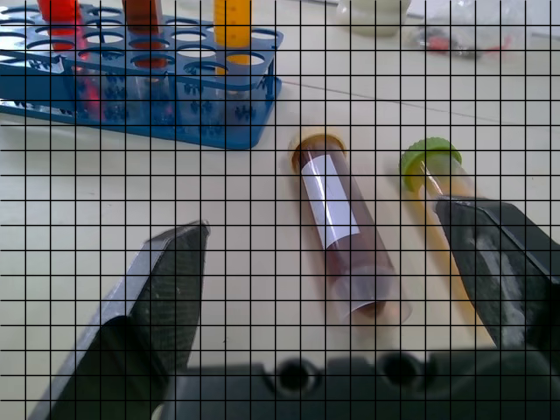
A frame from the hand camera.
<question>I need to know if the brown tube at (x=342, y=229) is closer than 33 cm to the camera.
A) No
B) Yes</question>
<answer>B</answer>
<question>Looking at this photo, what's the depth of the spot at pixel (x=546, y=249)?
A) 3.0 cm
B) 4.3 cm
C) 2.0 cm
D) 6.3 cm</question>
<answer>D</answer>
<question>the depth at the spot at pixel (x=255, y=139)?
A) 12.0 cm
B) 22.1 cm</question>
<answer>B</answer>
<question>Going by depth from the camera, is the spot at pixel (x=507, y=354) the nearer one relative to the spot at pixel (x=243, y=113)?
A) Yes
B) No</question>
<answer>A</answer>
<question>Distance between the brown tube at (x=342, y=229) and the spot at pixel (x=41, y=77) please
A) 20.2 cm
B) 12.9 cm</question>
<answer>A</answer>
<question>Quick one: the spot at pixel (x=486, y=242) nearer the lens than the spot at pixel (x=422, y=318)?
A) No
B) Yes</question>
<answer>B</answer>
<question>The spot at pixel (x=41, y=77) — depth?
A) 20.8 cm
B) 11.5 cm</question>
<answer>A</answer>
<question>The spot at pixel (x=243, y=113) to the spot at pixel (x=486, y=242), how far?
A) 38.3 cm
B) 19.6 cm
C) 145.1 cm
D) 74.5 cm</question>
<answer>B</answer>
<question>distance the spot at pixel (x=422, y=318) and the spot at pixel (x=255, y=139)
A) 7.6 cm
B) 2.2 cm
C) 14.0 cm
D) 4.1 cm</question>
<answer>C</answer>
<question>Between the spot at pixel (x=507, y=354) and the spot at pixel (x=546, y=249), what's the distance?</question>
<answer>2.5 cm</answer>
